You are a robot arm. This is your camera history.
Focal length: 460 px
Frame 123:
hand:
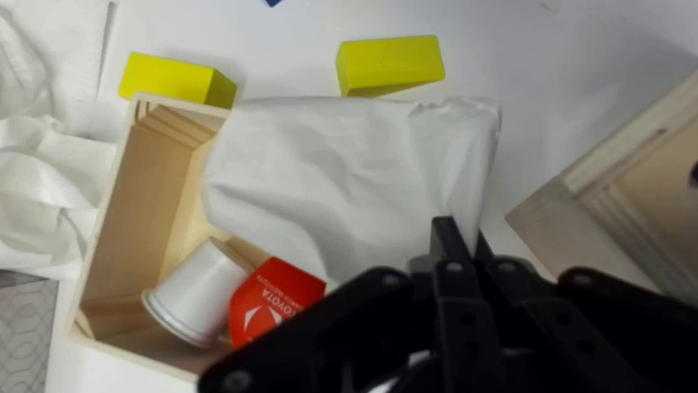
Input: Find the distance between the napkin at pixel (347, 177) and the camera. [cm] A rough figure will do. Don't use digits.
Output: Seventeen centimetres.
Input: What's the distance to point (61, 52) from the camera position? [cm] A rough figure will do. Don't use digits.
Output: Thirty-three centimetres.
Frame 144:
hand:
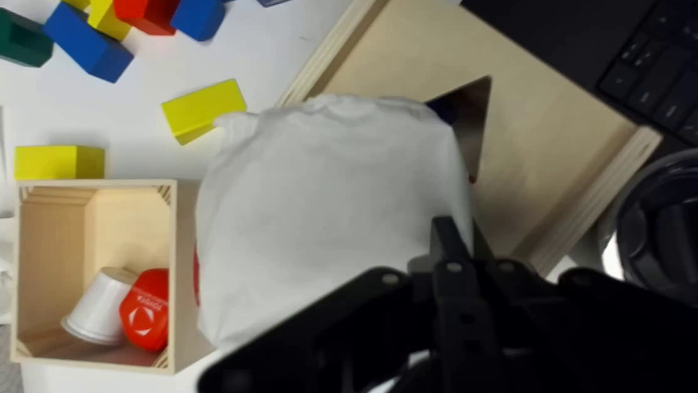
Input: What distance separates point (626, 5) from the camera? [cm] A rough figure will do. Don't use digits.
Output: Twenty-nine centimetres.
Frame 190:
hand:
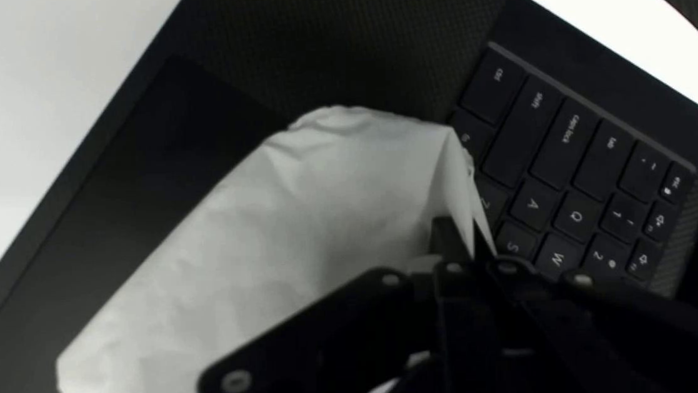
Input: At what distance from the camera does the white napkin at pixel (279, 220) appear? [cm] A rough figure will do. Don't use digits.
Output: Sixteen centimetres.
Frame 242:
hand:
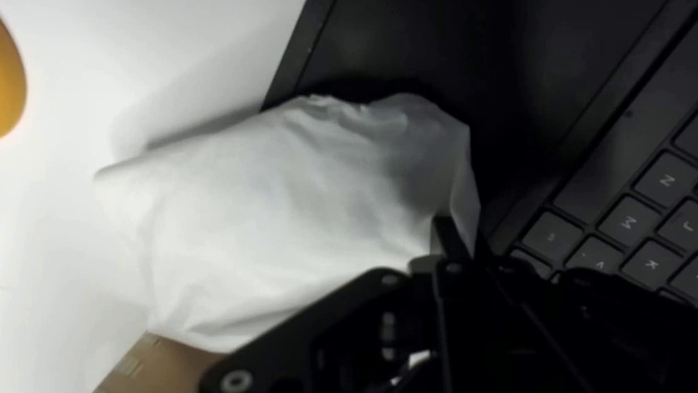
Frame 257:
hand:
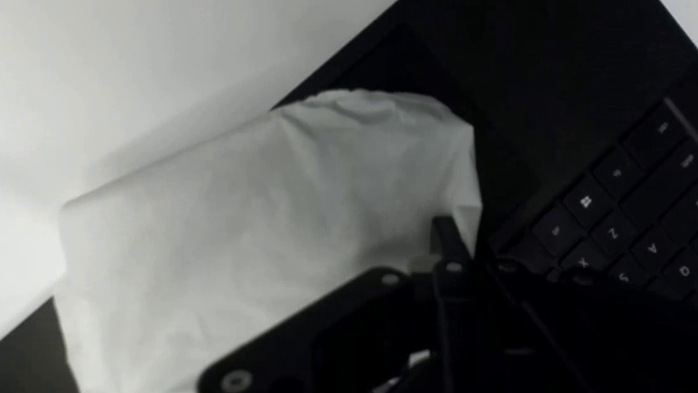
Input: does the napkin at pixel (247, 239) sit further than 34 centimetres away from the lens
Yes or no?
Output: No.
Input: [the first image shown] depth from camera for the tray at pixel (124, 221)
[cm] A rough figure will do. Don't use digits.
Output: Twenty-five centimetres.
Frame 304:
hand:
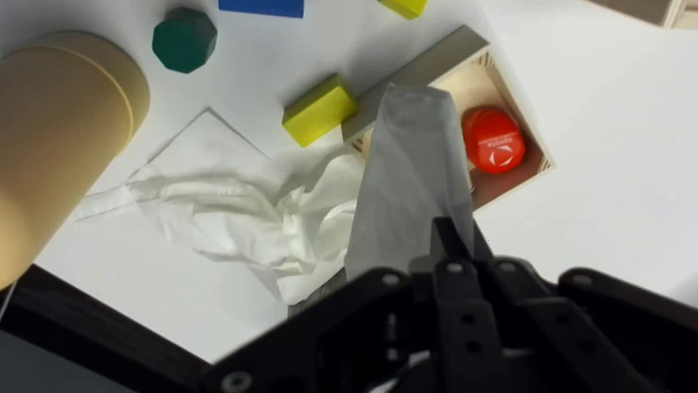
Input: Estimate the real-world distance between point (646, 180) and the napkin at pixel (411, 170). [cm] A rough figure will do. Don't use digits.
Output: Forty-three centimetres.
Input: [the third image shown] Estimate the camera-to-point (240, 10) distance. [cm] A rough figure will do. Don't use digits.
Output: Seventeen centimetres.
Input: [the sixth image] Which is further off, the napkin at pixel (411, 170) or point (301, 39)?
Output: Point (301, 39).
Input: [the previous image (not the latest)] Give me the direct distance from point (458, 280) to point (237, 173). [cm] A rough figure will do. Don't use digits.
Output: Nine centimetres.
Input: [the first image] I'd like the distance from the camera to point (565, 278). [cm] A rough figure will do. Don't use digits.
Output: Twelve centimetres.
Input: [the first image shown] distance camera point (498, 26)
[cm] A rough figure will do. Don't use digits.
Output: Twenty-seven centimetres.
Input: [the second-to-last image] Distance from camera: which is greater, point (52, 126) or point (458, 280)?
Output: Point (52, 126).
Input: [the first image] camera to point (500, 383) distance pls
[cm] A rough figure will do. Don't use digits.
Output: Eight centimetres.
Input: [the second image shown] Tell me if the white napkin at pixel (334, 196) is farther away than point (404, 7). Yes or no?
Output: No.
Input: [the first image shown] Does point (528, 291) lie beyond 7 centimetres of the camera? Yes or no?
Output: Yes.
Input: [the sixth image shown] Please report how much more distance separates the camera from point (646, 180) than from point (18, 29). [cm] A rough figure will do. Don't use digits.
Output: Twelve centimetres.
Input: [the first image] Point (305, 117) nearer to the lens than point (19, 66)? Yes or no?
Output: Yes.
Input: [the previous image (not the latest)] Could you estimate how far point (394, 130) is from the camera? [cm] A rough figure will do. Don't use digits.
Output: Seventeen centimetres.
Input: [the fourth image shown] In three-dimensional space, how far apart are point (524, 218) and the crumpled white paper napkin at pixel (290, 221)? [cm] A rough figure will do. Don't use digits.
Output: Nine centimetres.
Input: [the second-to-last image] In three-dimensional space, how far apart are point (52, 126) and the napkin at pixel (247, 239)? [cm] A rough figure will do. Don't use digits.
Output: Nine centimetres.
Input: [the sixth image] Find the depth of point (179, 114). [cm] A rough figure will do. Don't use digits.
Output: Forty-one centimetres.
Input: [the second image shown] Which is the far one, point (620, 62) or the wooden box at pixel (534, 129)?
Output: Point (620, 62).
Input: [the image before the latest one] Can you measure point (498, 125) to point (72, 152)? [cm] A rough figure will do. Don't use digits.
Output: Seventeen centimetres.
